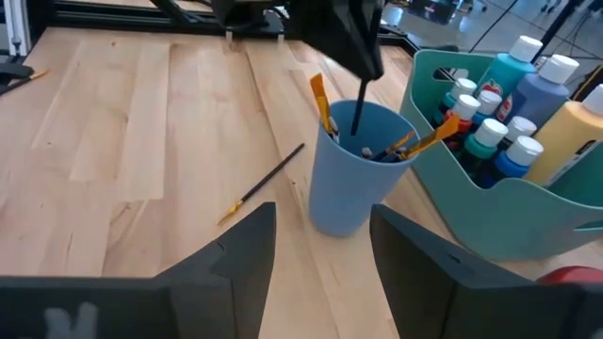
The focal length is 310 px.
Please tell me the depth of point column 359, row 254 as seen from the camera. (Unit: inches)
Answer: 12.2 in or so.
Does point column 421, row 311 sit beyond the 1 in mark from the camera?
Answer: yes
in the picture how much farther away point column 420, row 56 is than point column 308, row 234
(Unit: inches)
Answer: Just about 3.7 in.
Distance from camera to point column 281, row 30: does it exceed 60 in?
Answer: no
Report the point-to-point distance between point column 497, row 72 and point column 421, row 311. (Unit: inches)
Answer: Around 17.0 in, point to point.
